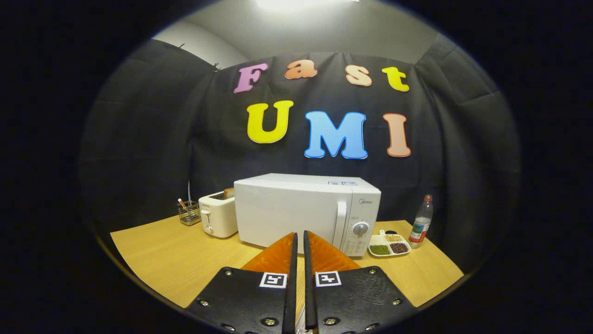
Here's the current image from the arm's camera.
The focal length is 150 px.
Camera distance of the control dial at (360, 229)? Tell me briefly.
I'd say 12.9 inches.

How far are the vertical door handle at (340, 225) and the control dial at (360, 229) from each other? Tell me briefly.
Looks like 2.4 inches.

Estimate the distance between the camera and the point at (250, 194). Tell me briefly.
I'd say 15.2 inches.

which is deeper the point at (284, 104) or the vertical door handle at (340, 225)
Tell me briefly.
The point at (284, 104), by depth.

